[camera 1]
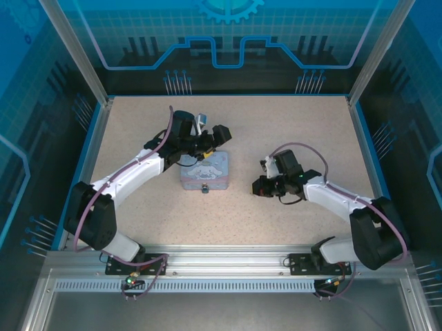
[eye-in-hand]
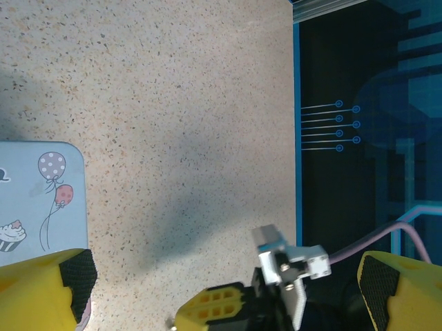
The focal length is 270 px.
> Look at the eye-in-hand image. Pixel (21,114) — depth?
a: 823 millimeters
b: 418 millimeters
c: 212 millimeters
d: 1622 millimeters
c
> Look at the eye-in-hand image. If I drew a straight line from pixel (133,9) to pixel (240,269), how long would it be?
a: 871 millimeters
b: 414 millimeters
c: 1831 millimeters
b
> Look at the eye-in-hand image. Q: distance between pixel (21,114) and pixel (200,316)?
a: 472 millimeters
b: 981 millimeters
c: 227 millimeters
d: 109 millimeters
c
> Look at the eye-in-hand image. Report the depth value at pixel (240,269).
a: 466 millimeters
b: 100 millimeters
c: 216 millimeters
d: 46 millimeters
a
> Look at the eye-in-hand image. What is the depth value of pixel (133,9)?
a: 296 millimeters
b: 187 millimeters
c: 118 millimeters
a
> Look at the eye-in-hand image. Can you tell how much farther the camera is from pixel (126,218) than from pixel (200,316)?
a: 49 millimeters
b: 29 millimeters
a
